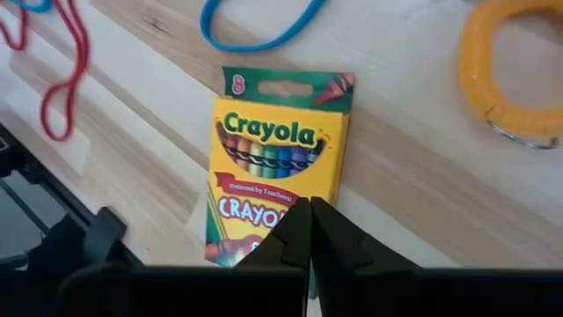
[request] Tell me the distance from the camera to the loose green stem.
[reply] not in frame
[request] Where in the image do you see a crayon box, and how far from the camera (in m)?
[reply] (255, 211), 0.151m
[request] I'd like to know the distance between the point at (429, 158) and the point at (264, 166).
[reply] 0.076m
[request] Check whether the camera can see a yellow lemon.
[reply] no
